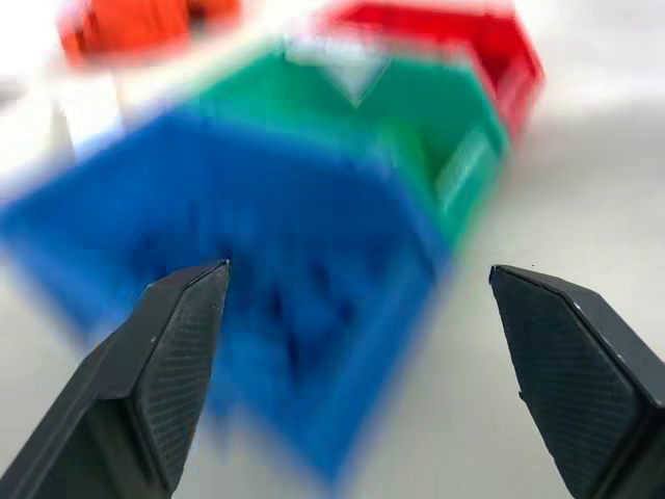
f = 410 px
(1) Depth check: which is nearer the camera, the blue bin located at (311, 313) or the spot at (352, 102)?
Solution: The blue bin located at (311, 313)
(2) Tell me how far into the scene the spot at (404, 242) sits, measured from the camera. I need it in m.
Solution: 0.185 m
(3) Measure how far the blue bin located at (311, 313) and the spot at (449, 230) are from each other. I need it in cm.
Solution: 7.7 cm
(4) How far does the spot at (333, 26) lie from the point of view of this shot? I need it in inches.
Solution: 13.4 in
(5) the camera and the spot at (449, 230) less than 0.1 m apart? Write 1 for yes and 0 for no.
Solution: 0
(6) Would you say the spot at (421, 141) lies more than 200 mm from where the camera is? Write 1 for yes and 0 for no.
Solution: 1
